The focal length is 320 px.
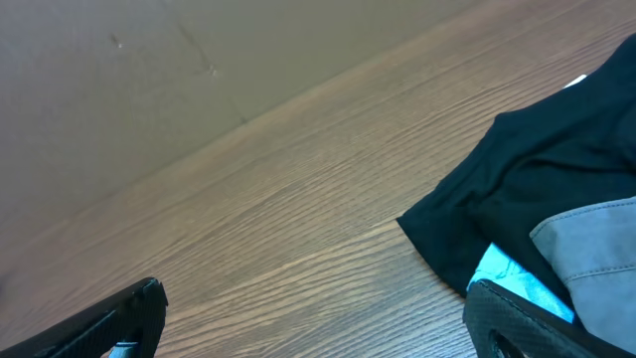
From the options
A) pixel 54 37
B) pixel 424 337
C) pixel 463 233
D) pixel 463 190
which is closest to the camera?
pixel 424 337

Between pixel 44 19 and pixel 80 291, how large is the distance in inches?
15.96

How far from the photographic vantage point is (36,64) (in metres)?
0.509

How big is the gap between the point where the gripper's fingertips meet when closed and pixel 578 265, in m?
0.165

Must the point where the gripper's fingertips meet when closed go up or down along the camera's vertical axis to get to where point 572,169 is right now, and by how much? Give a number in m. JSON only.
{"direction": "up", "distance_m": 0.041}

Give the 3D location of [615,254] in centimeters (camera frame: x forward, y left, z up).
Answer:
(16.9, -15.9, -4.1)

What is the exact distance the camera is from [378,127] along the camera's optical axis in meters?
0.424

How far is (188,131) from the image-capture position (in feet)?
2.031

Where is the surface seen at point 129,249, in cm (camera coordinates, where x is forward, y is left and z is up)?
(47.7, 27.6, -10.7)

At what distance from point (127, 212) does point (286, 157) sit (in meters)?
0.324

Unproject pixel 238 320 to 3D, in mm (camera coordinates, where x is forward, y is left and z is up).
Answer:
(298, 71, -133)

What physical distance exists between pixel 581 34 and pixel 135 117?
680mm

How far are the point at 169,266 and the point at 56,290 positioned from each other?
23.1cm

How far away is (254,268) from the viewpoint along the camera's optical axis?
1.104 feet

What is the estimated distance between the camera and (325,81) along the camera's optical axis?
604 millimetres

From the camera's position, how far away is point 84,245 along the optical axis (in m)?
0.553

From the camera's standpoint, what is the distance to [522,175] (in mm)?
251

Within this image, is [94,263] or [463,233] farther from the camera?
[94,263]

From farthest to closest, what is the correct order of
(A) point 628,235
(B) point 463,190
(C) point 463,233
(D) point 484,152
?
(D) point 484,152
(B) point 463,190
(C) point 463,233
(A) point 628,235

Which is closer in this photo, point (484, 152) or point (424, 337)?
point (424, 337)

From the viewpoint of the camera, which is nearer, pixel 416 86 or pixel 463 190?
pixel 463 190

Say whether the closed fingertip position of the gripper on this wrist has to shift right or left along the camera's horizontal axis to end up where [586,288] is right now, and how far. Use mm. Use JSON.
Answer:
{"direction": "right", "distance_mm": 143}

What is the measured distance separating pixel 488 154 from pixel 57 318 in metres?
0.563

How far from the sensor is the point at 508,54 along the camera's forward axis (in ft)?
1.355

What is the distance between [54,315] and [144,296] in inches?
19.66

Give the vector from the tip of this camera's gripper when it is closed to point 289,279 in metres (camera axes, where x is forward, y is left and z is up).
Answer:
(0.212, 0.024, -0.063)

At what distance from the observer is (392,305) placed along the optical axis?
0.245 meters
